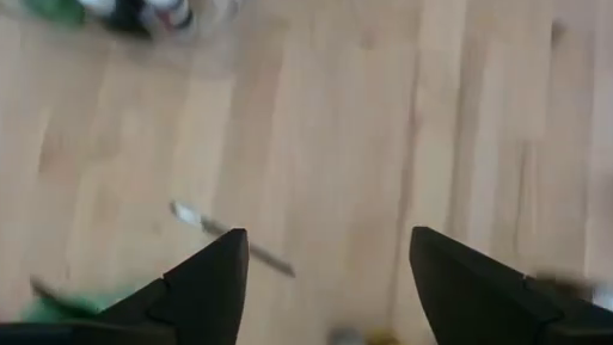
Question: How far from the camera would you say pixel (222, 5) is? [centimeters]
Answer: 41.0

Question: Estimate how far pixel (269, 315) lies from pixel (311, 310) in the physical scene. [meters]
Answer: 0.041

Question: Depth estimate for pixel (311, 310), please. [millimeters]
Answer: 375

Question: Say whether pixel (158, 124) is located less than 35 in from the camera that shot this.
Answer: Yes

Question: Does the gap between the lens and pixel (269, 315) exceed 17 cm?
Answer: Yes

